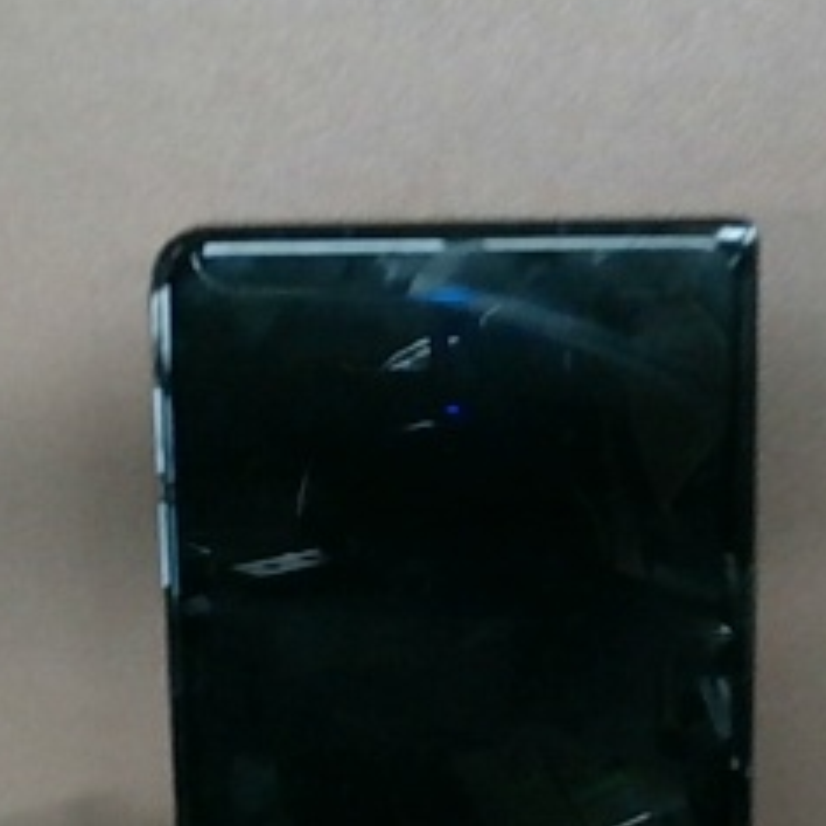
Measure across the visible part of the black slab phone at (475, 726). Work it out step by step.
Actual size ~ 6.8 cm
Edges: (176, 726), (747, 726)
Size in pixels = 747 - 176 = 571 px
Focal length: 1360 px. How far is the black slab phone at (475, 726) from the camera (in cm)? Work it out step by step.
Distance = focal length * actual size / size in pixels = 1360 * 6.8 / 571 = 16.2 cm
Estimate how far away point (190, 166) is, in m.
0.164
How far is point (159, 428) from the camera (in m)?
0.157
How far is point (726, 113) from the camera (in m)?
0.163
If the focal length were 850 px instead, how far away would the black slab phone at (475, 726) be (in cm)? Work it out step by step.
Distance = focal length * actual size / size in pixels = 850 * 6.8 / 571 = 10.1 cm
